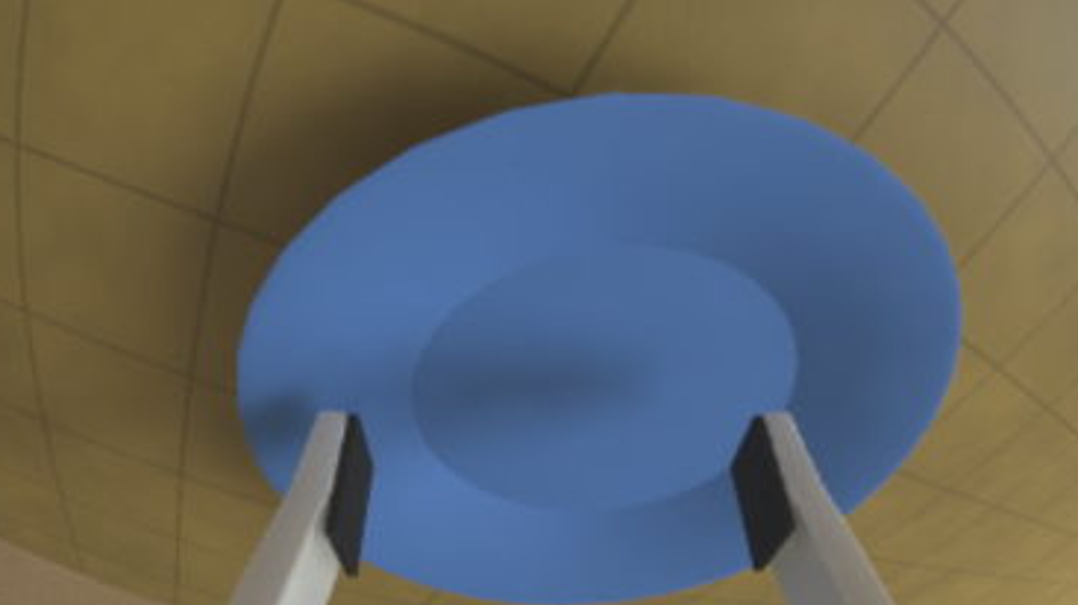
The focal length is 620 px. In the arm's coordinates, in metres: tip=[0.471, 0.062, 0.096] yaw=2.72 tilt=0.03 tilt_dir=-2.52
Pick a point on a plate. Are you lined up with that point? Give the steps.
Plate: at (600, 339)
Where the gripper would land: (552, 378)
Offset right in the image ≈ 0.010 m
Offset up in the image ≈ 0.013 m
Image right, in the arm's axes = (cos(yaw), sin(yaw)) = (cos(2.72), sin(2.72)) = (-0.912, 0.409)
Image up, in the arm's axes = (-sin(yaw), cos(yaw)) = (-0.409, -0.912)
Move = offset right × image right + offset up × image up = 0.010 × (-0.912, 0.409) + 0.013 × (-0.409, -0.912) = (-0.014, -0.008) m
New position = tip + move = (0.471, 0.062) + (-0.014, -0.008) = (0.457, 0.054) m
Distance to move = √((-0.014)² + (-0.008)²) = 0.016 m
Lined up (within 0.02 m)? 0.016 < 0.02, so yes
